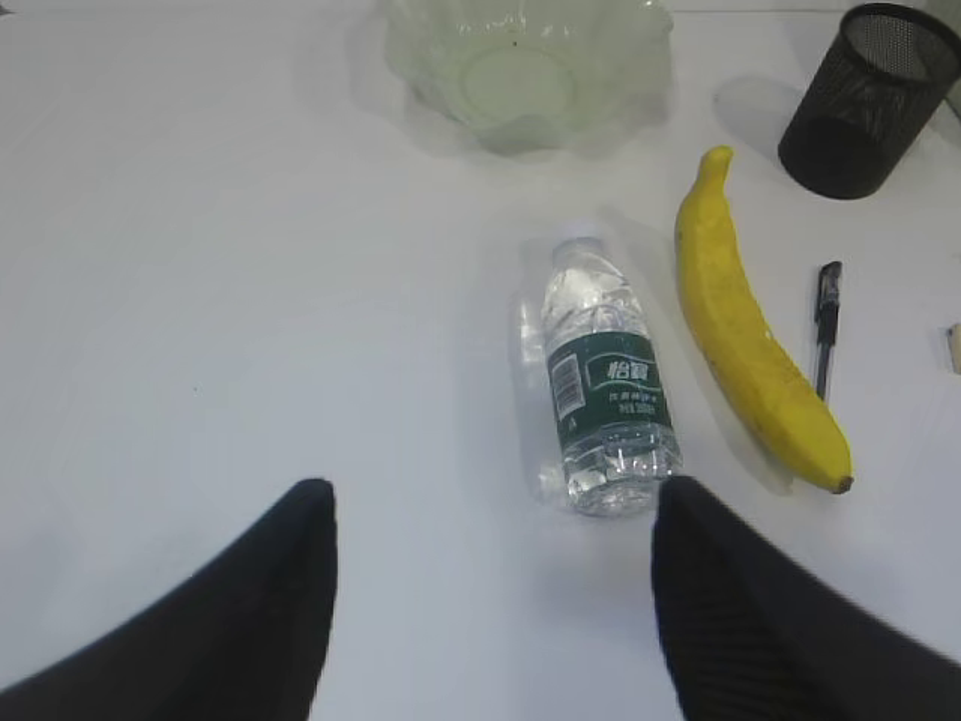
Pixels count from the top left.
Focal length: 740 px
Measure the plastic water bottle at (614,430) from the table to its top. It stands 2.3 in high.
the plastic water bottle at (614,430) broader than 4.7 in No
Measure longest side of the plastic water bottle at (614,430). About 6.3 in.
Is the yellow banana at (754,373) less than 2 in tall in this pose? No
